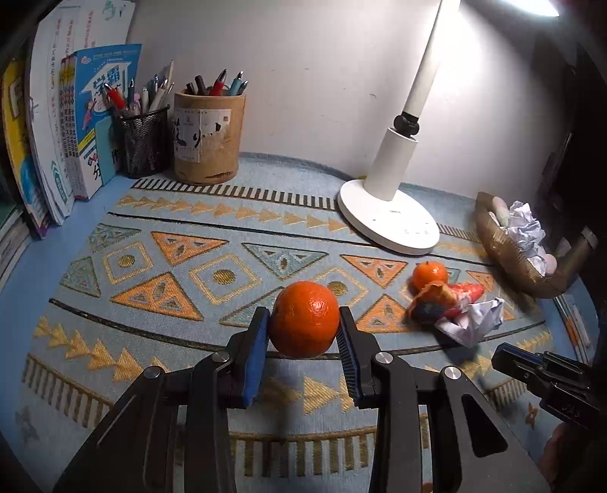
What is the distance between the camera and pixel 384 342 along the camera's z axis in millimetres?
176

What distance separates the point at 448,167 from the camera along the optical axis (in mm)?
360

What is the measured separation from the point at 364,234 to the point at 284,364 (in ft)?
0.603

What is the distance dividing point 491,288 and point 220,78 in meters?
0.456

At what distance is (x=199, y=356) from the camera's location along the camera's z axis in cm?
13.9

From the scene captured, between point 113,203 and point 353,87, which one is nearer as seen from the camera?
point 113,203

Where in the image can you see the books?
(91,124)

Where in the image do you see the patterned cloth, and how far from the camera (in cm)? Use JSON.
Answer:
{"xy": [171, 265], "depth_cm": 18.6}

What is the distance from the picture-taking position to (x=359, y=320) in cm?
18.9

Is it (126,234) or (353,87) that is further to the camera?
(353,87)

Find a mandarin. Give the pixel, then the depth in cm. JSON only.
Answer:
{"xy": [304, 319], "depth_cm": 9.8}

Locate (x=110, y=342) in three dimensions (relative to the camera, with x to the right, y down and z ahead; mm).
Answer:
(-142, 67, 121)

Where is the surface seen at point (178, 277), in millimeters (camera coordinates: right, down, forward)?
(-105, 21, 179)

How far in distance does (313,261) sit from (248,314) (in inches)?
3.38

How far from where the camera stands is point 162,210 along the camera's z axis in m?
0.234

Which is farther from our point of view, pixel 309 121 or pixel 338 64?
pixel 309 121

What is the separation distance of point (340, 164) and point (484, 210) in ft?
0.842

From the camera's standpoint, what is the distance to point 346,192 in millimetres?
309

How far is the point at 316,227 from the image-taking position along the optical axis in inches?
10.49

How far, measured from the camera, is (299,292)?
107mm
